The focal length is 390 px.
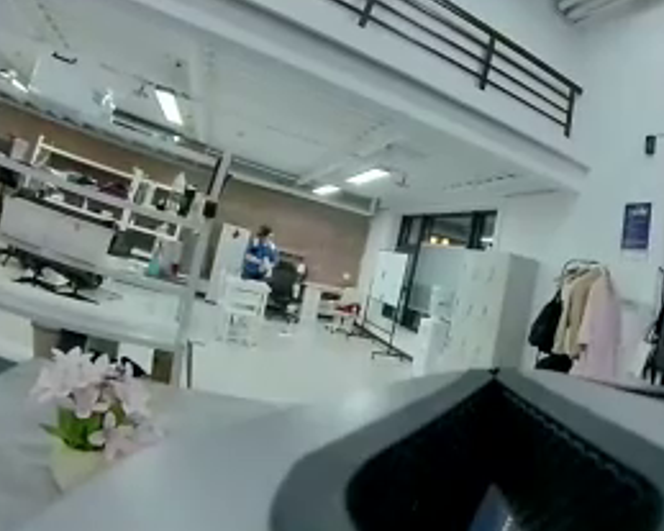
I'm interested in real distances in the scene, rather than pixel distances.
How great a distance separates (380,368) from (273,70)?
12.587 ft

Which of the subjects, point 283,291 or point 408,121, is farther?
point 283,291

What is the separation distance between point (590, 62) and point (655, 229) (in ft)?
7.801

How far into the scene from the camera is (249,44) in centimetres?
241.2

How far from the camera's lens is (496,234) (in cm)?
468.6

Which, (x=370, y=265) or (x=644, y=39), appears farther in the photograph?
(x=370, y=265)

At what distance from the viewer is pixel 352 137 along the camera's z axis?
4.142 meters

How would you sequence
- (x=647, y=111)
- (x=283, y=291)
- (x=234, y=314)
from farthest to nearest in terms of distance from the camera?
(x=283, y=291) > (x=234, y=314) > (x=647, y=111)

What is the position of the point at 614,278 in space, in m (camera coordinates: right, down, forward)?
(2.403, 0.214, 2.800)

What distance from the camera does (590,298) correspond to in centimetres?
261.6

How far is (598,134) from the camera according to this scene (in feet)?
10.634

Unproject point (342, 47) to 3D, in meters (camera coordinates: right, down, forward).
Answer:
(-0.013, -1.526, 2.553)

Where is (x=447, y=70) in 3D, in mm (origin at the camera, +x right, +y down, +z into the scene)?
(868, -1607, 2837)

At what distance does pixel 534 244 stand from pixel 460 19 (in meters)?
2.629

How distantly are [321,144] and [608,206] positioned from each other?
11.020 feet

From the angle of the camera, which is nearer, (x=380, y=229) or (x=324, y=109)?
(x=324, y=109)

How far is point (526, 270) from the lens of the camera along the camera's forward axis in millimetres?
3831

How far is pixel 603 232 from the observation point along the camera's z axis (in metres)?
3.066

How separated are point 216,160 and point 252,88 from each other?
1408 mm

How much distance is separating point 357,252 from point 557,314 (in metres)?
4.445

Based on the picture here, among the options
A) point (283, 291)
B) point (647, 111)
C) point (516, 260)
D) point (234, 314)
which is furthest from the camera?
point (283, 291)

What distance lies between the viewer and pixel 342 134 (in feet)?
13.620

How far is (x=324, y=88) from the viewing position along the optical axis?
2.797m
